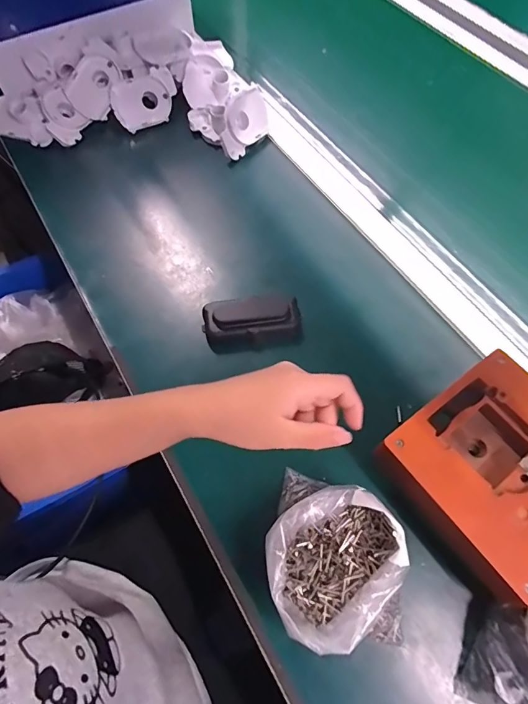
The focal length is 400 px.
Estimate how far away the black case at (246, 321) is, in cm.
46.1
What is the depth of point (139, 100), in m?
0.604
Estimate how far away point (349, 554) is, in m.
0.301
